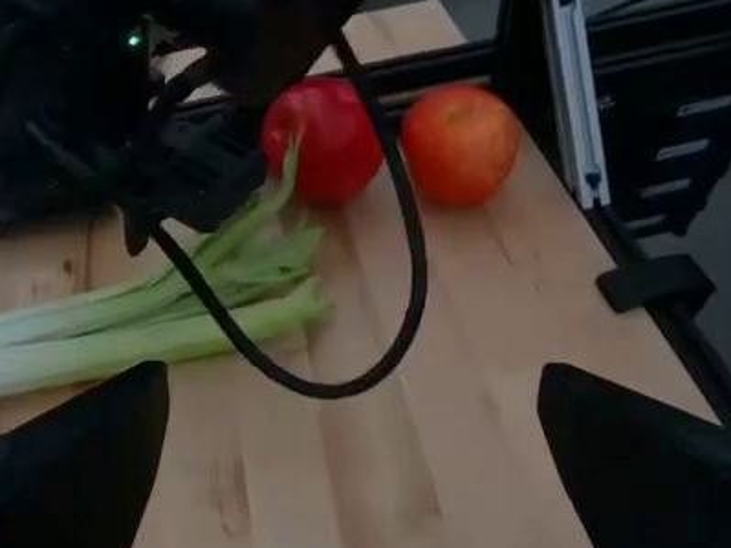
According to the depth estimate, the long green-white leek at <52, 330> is 326 millimetres from the camera.
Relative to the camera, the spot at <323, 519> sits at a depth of 288 millimetres.
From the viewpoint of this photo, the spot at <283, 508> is 291 millimetres away.
